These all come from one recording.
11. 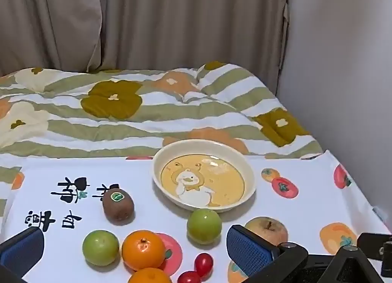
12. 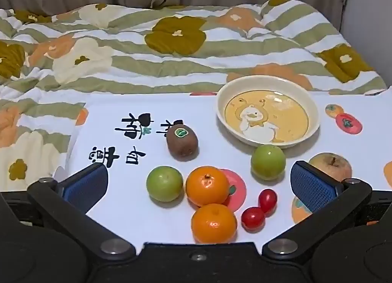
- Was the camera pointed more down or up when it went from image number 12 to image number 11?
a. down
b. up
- b.
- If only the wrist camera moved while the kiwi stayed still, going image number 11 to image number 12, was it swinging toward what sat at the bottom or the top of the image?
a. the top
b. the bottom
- b.
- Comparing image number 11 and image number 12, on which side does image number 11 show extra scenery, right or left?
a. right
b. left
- a.
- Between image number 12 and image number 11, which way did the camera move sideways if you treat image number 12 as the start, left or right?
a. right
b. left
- a.
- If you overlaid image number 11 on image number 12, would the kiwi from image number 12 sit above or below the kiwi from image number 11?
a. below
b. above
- b.
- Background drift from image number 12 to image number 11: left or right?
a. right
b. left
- b.
